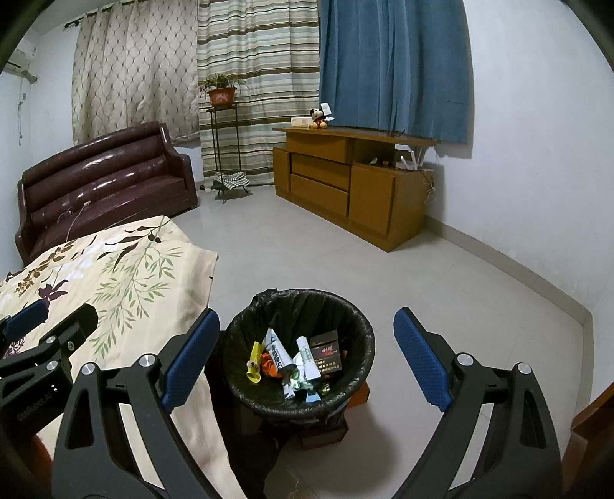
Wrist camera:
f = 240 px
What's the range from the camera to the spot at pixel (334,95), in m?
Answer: That's 1.833 meters.
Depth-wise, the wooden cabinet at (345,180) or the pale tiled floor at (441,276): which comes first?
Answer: That would be the pale tiled floor.
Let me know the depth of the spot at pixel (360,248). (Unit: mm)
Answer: 1480 millimeters from the camera.
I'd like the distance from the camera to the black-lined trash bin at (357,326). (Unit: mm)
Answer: 371 millimeters from the camera.
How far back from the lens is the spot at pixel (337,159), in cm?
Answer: I'd say 143.7 centimeters.
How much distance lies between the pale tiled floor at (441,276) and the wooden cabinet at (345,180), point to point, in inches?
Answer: 33.4 inches or so.
